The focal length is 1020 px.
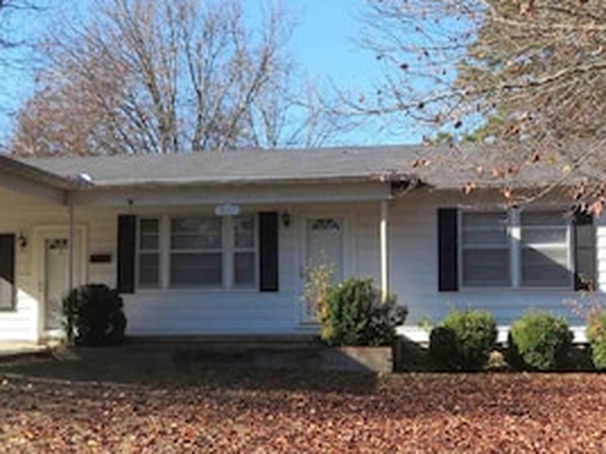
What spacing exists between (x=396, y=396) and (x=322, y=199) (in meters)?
4.34

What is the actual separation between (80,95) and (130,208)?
49.1ft

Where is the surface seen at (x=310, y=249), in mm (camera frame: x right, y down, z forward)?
(119, 373, 16697)

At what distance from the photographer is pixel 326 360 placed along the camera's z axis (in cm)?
1448

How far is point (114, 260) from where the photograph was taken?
17.3m

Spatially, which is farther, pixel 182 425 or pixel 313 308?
pixel 313 308

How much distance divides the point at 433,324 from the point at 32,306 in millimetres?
6938

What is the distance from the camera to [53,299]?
17630 millimetres

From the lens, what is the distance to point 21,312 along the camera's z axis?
693 inches

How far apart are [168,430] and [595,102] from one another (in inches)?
180

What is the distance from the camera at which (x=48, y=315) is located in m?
17.6

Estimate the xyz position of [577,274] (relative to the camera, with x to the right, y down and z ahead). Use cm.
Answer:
(417, 73, 1577)

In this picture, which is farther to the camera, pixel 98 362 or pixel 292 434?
pixel 98 362

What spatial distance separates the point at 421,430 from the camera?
9.35 m

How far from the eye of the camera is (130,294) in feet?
55.5

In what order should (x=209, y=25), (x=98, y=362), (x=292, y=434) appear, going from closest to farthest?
(x=292, y=434) → (x=98, y=362) → (x=209, y=25)

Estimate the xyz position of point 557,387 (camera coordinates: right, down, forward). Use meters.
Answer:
(3.21, 2.04, 13.08)

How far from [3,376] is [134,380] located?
1.58 meters

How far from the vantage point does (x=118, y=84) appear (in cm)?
3032

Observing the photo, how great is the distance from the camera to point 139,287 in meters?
16.9

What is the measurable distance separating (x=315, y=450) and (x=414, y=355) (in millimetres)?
7557

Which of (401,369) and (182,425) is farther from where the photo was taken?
(401,369)

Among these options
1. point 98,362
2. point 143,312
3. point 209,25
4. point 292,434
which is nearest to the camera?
point 292,434
